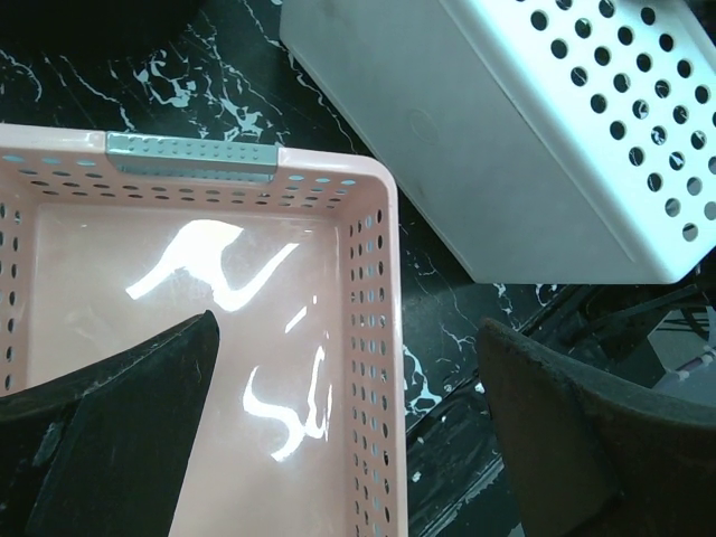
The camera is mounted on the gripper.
Query: Compute the norm of the vector from the surface at (675,288) to the surface at (435,313).
Result: 0.233 m.
Query: For the surface at (399,431) and the surface at (615,291), which is farther from the camera?
Result: The surface at (615,291).
Query: Is the surface at (266,364) or the surface at (435,313) the nearer one?
Result: The surface at (266,364).
Query: The surface at (395,229) closer than the surface at (341,483)?
Result: Yes.
Query: Distance of the surface at (675,288) from camera < 0.8 m?
Result: Yes.
